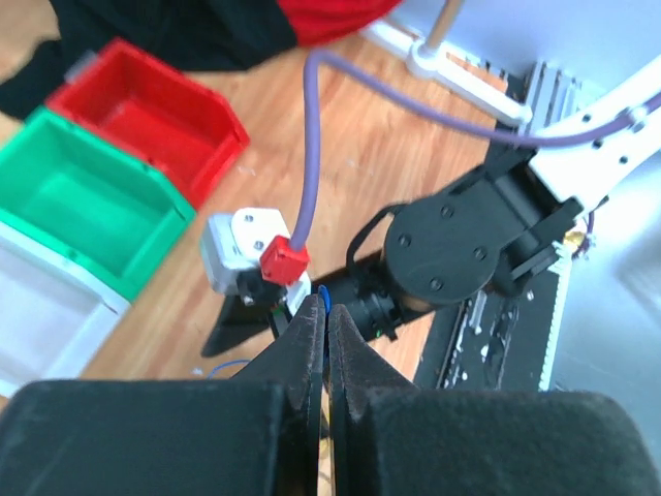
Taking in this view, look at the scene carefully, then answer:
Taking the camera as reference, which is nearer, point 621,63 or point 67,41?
point 67,41

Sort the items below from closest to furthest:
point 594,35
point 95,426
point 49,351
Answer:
point 95,426 → point 49,351 → point 594,35

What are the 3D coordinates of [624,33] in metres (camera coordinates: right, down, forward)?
(0.460, -0.335, 0.695)

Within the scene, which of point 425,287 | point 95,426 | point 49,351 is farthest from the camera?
point 49,351

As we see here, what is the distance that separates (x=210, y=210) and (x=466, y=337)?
35.3 cm

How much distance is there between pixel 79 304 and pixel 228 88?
1.116 feet

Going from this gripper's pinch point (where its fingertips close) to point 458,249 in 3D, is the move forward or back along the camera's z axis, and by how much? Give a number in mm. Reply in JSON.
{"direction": "forward", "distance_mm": 75}

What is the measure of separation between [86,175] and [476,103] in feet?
1.861

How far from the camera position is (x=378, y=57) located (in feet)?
2.296

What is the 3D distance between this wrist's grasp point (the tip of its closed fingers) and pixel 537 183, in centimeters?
20.3

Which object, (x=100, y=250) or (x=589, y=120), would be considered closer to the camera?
(x=589, y=120)

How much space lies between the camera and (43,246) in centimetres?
40.5

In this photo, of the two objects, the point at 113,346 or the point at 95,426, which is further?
the point at 113,346

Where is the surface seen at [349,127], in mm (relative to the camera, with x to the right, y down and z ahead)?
(27, -171, 636)

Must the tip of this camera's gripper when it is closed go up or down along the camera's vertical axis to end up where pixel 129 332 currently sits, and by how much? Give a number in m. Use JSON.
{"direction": "down", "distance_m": 0.069}

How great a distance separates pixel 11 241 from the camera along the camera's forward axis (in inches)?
15.83

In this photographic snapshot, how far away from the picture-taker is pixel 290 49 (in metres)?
0.646

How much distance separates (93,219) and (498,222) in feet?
1.469

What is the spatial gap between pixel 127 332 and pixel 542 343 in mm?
502

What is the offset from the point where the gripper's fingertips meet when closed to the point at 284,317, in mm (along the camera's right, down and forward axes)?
(-27, 23, 123)

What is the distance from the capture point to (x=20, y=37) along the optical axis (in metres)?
0.569

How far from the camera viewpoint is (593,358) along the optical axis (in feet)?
1.915

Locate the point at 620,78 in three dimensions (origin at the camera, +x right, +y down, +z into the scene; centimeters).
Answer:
(49.4, -29.0, 75.7)

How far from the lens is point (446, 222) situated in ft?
0.746

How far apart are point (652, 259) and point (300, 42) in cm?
61.9

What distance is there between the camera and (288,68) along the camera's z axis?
65.0 cm

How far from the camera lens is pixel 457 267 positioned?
223 mm
